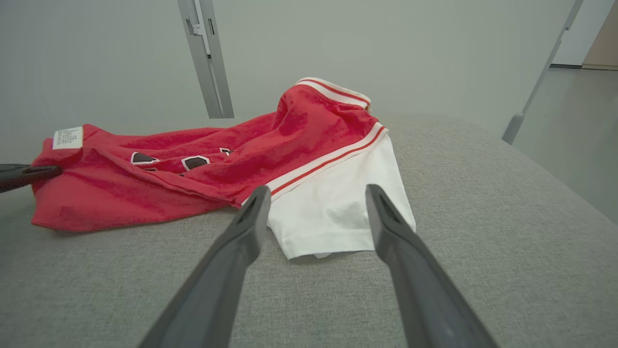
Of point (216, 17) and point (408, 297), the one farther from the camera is point (216, 17).
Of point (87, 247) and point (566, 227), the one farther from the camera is point (566, 227).
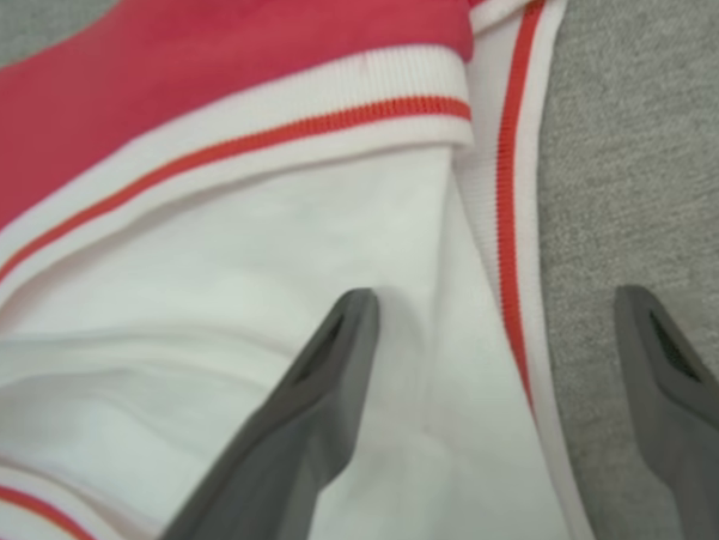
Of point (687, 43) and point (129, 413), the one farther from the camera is point (129, 413).
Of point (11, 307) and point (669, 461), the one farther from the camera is point (11, 307).
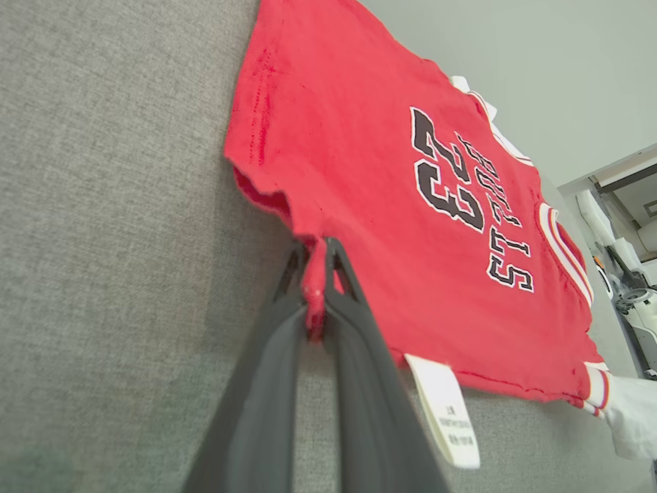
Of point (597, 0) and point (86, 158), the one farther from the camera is point (597, 0).
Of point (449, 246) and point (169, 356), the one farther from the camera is point (449, 246).
